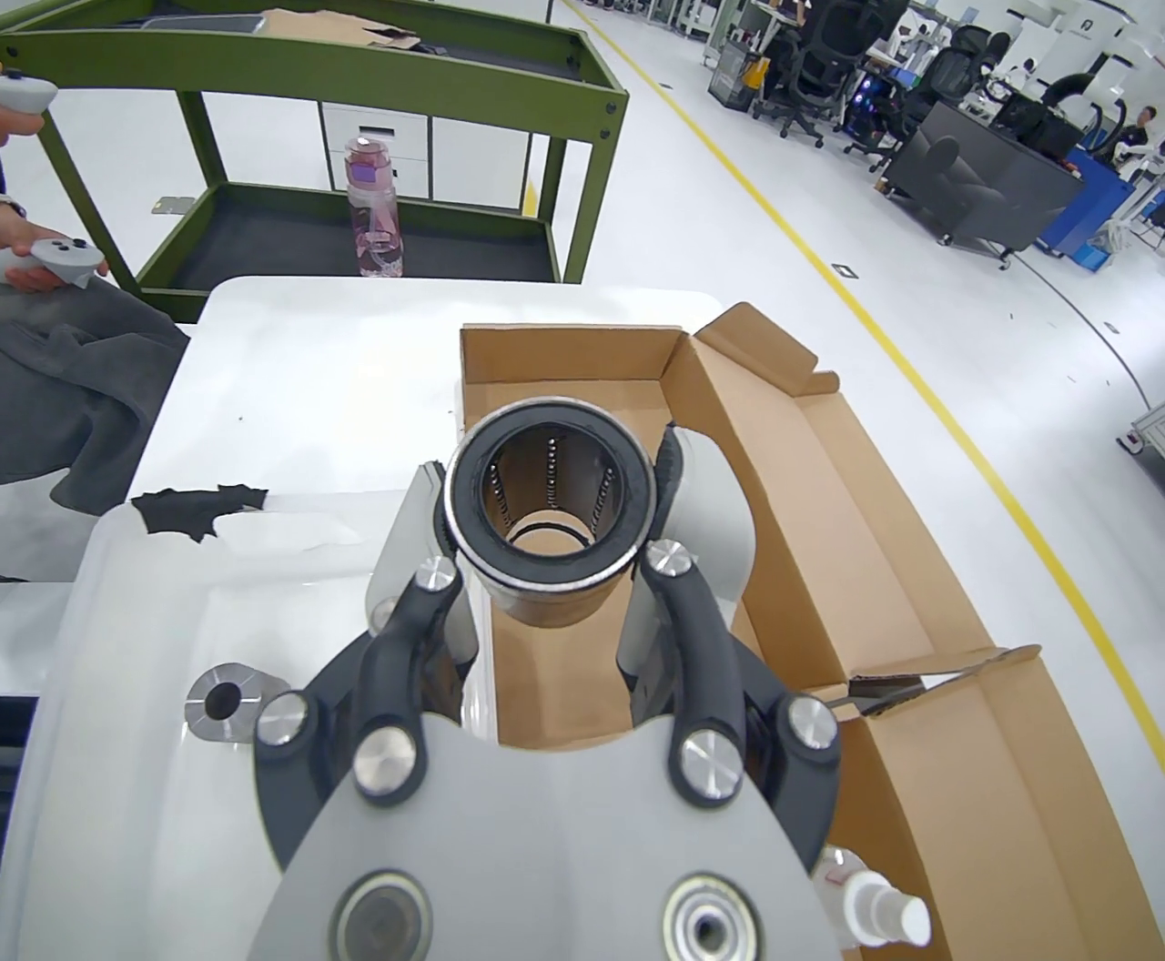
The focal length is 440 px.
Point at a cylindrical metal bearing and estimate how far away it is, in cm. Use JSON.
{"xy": [560, 455], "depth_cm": 12.4}
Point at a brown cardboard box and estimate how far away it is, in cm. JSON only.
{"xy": [972, 795], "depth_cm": 25.5}
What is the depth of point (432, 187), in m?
1.760
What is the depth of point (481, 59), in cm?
66.2
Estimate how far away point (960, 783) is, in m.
0.256
